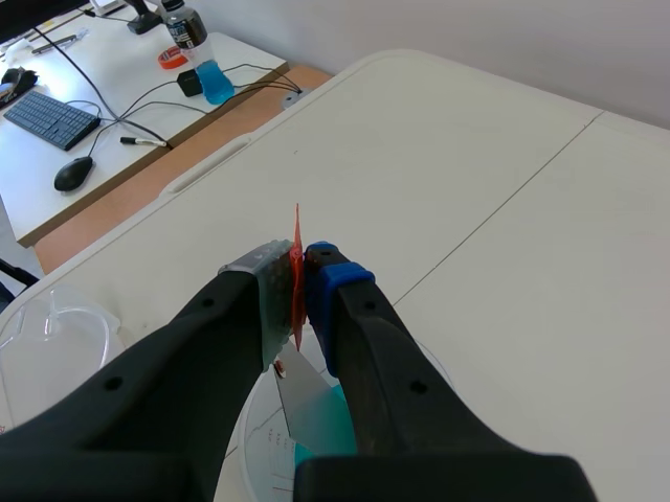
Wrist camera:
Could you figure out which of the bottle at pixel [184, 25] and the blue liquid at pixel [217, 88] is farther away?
blue liquid
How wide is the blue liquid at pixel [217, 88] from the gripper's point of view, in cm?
5.6
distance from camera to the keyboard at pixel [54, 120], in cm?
105.2
